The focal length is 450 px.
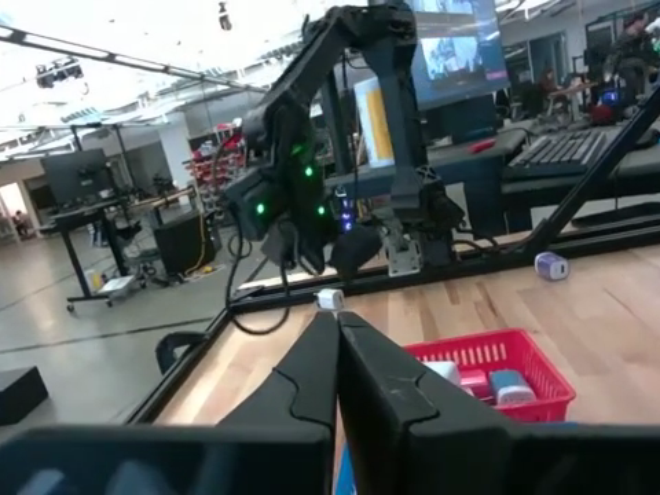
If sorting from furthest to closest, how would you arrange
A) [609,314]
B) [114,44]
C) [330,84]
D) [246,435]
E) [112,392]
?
[114,44] → [112,392] → [330,84] → [609,314] → [246,435]

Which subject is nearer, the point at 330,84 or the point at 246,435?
the point at 246,435

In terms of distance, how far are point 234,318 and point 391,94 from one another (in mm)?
436

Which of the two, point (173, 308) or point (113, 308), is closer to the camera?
point (173, 308)

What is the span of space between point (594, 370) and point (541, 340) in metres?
0.073

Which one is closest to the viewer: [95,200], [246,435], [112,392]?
[246,435]

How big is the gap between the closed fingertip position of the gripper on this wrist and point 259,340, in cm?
56.7

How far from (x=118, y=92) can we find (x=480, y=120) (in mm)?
4601

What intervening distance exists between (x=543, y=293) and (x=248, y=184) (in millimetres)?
405

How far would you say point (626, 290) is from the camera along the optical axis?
1.841ft

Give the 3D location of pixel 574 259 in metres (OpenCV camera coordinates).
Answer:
(0.359, 0.017, 0.685)

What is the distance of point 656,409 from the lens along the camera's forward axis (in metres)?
0.368

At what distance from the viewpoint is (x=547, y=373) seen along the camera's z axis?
35.5 cm

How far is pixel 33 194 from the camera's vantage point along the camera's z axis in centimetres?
477.0

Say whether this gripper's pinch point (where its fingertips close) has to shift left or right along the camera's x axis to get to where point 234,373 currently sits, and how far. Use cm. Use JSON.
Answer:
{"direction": "left", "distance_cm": 12.7}

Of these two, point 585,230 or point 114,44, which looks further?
point 114,44

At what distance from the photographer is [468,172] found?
3.262 ft

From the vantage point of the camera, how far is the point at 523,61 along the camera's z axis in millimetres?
4361

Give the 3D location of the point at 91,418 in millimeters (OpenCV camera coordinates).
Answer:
(-1199, 860, 2125)

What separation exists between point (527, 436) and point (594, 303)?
59.5cm

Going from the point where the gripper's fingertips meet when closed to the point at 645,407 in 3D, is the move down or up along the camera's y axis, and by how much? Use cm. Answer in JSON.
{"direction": "down", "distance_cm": 10.8}

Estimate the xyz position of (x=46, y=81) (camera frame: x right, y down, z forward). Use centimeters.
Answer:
(-300.7, -175.7, 446.6)

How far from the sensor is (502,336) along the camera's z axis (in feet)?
1.370

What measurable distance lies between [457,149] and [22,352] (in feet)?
11.733

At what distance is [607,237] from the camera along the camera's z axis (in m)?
0.696

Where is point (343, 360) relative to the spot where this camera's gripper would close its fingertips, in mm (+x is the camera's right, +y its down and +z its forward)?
(1, 1, -25)

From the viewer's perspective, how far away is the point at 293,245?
1.854 feet
